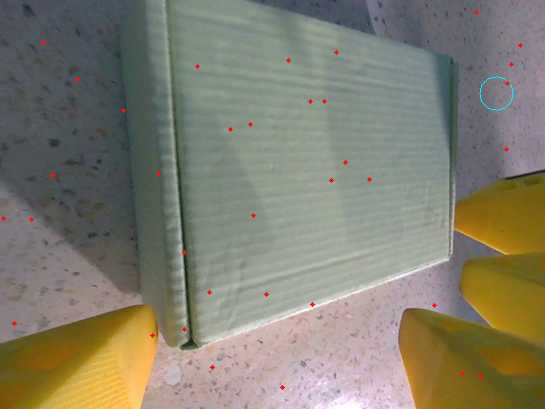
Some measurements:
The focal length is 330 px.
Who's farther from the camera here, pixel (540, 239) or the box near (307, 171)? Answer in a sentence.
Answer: Checking pixel (540, 239) against the box near (307, 171), the farther from the camera turns out to be pixel (540, 239).
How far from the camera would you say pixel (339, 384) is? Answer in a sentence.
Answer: As far as I can tell, pixel (339, 384) is 8 inches from the camera.
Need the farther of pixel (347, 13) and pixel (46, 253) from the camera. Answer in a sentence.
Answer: Of pixel (347, 13) and pixel (46, 253), the one sitting further away is pixel (347, 13).
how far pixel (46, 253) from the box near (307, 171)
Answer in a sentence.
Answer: The box near (307, 171) lies at a distance from pixel (46, 253) of about 4 inches.
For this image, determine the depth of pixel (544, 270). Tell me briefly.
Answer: Along the camera's viewing axis, pixel (544, 270) is 4 inches out.
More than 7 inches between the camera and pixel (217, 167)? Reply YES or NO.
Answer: NO
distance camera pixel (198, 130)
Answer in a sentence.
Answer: From where the picture was taken, pixel (198, 130) is about 4 inches away.
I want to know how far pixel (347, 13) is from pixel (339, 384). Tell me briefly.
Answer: Straight-line distance, pixel (347, 13) to pixel (339, 384): 8 inches.
